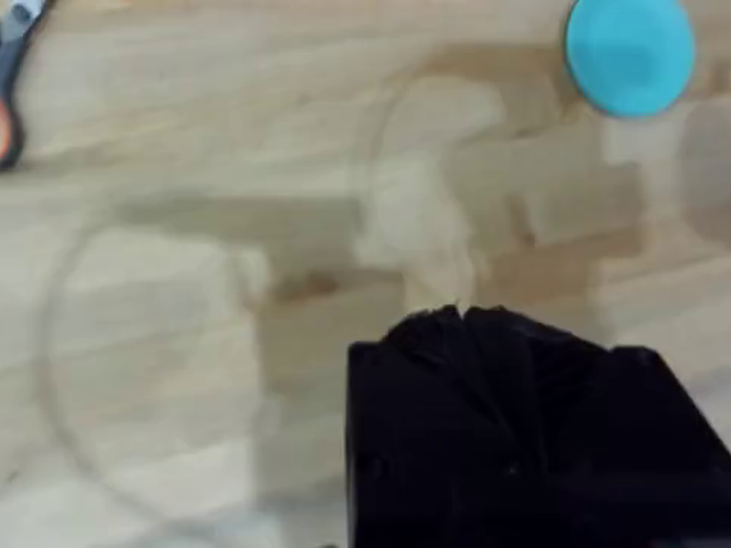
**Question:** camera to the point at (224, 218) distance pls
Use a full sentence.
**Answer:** Measured from the camera, the point at (224, 218) is 0.395 m away.

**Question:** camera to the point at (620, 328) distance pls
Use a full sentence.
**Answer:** Measured from the camera, the point at (620, 328) is 0.469 m away.

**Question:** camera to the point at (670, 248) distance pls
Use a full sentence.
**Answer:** Measured from the camera, the point at (670, 248) is 0.480 m away.

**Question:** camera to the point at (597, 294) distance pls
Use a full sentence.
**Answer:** Measured from the camera, the point at (597, 294) is 0.464 m away.

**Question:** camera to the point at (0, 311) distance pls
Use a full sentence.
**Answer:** Measured from the camera, the point at (0, 311) is 0.362 m away.

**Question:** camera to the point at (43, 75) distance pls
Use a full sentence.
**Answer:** Measured from the camera, the point at (43, 75) is 0.367 m away.

